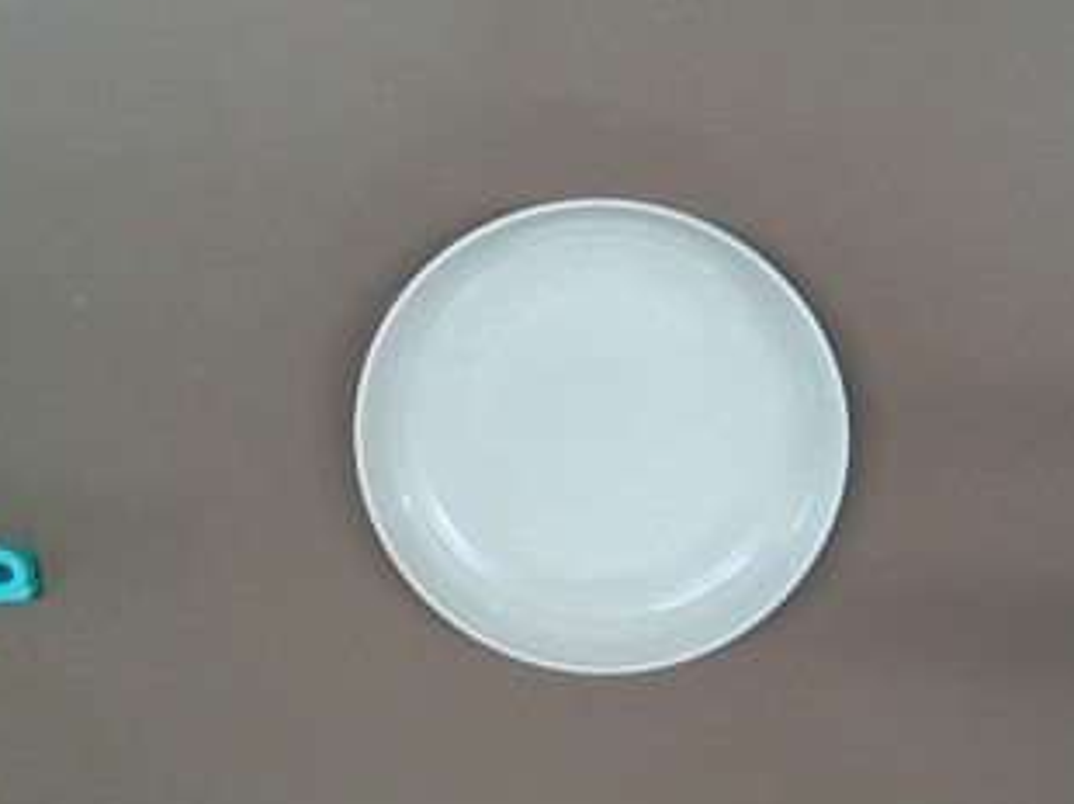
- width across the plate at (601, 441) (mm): 199
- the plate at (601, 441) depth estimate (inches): 22.1
